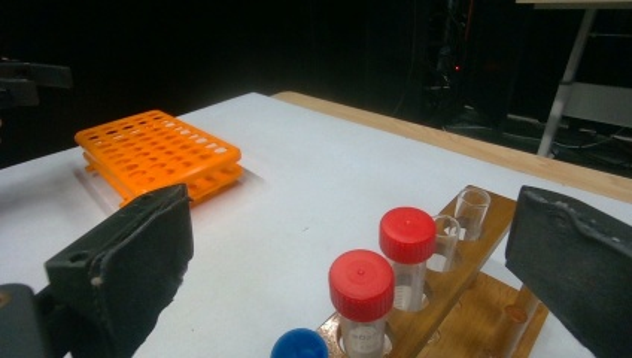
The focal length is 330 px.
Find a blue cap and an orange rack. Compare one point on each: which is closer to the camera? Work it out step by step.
Blue cap: pixel (298, 343), depth ≈ 9.4 cm
Orange rack: pixel (149, 152), depth ≈ 39.0 cm
Compare the depths: 9.4 < 39.0
Closer to the camera: blue cap
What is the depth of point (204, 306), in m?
0.251
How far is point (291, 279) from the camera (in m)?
0.268
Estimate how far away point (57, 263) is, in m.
0.054
